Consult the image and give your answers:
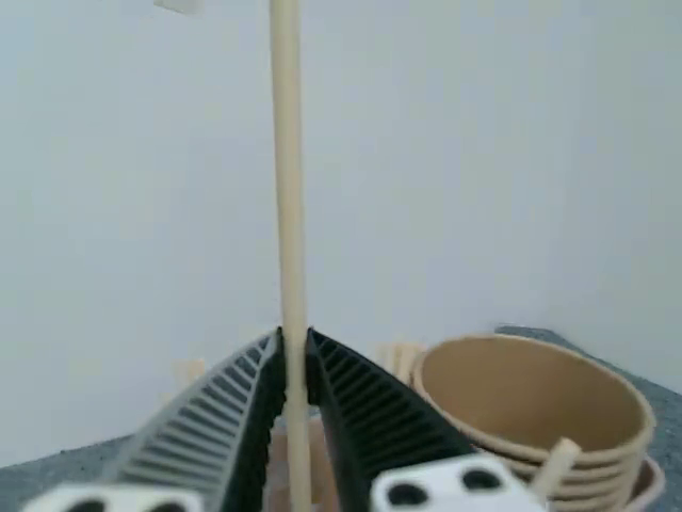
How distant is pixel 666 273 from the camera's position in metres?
0.597

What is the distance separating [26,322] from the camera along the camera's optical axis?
1.211 feet

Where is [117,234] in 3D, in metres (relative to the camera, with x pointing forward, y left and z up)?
(0.380, 0.165, 0.013)

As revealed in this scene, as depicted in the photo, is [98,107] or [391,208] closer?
[98,107]

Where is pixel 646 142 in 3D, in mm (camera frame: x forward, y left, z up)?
(590, -385, 131)

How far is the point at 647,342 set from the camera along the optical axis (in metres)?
0.625

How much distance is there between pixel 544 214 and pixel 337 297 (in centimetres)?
32.7

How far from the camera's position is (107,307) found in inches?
15.45

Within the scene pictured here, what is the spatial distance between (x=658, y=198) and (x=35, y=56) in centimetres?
65.7

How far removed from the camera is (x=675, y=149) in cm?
56.9

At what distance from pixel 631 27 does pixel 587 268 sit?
12.03 inches

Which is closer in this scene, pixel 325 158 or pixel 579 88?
pixel 325 158

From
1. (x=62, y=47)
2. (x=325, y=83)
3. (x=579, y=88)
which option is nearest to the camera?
(x=62, y=47)

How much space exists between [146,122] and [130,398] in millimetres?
232

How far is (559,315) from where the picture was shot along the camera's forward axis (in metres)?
0.703

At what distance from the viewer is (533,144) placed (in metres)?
0.607

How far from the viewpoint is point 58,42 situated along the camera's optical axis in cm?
32.9
